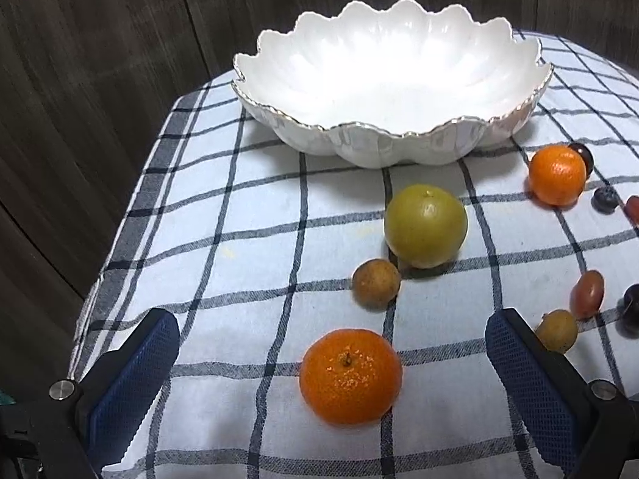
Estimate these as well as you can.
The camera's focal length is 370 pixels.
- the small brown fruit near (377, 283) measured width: 1 in.
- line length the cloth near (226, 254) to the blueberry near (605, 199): 11 in.
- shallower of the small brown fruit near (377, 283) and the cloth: The small brown fruit.
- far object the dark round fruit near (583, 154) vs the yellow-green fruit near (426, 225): The dark round fruit.
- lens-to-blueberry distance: 8 in.
